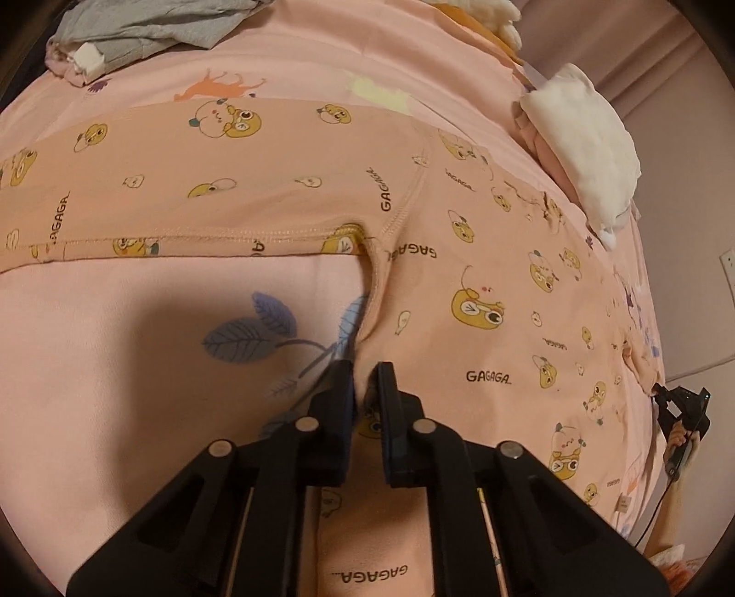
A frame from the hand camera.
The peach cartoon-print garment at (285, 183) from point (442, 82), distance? Approx. 0.31 m.
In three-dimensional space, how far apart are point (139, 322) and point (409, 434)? Approx. 0.10 m.
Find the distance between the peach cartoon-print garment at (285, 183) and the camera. Approx. 0.13 m.
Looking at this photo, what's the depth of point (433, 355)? Approx. 0.12 m.
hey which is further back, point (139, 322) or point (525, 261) Point (525, 261).
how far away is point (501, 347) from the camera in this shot Approx. 0.14 m.
